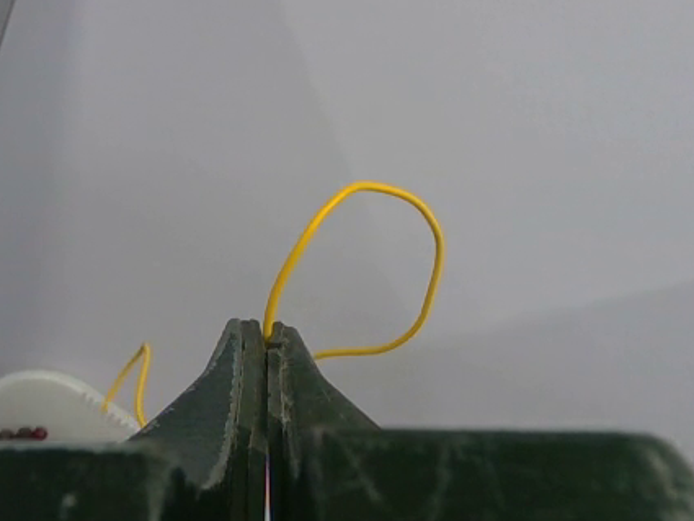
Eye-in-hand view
**Question:** Depth reading at the spot at column 164, row 102, in centimeters?
**Answer:** approximately 71.0 cm

**Question:** What's the camera's distance to the spot at column 557, row 312, in centimeters?
**Answer:** approximately 89.5 cm

**Question:** Pick the nearer of the spot at column 407, row 268 and the spot at column 139, row 144.
**Answer:** the spot at column 139, row 144

